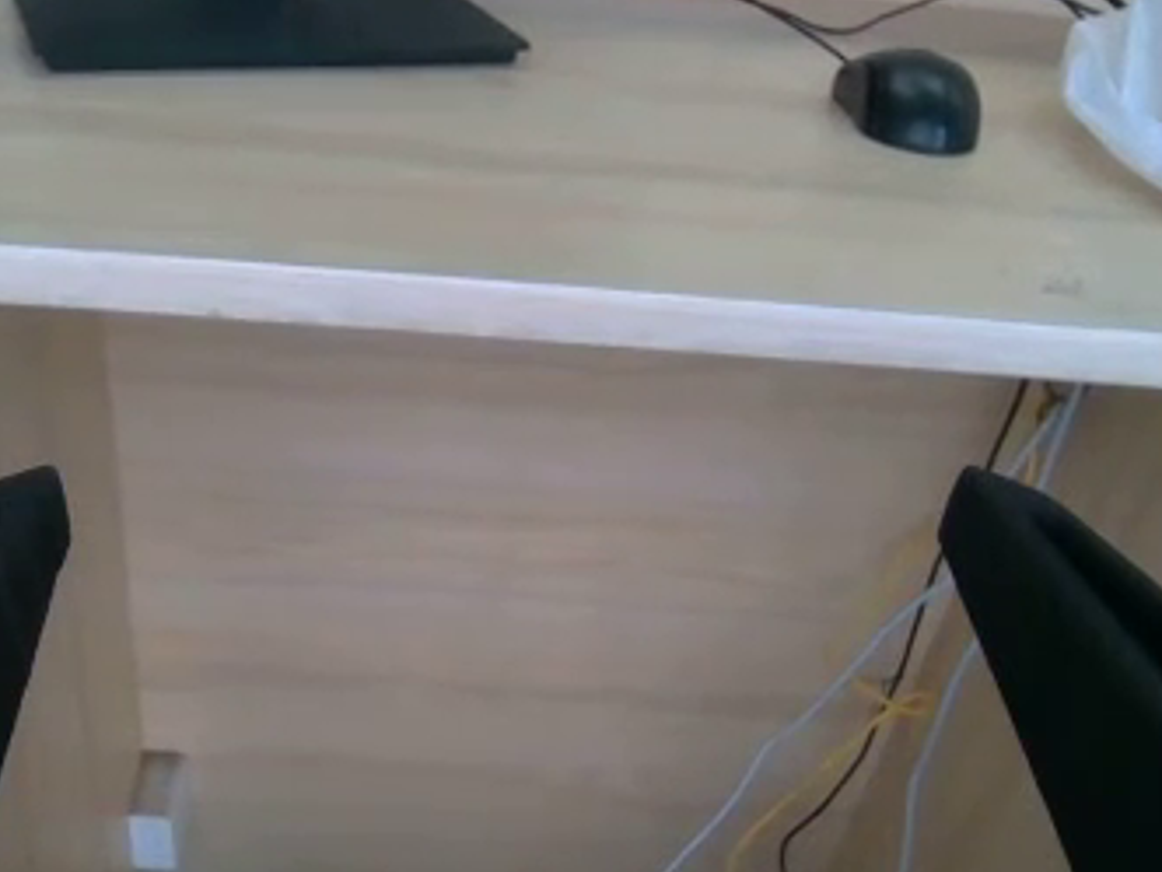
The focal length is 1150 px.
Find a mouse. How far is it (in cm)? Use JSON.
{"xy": [908, 96], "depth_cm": 49.1}
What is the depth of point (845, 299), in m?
0.344
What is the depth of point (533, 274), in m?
0.337
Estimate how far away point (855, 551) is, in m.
0.997
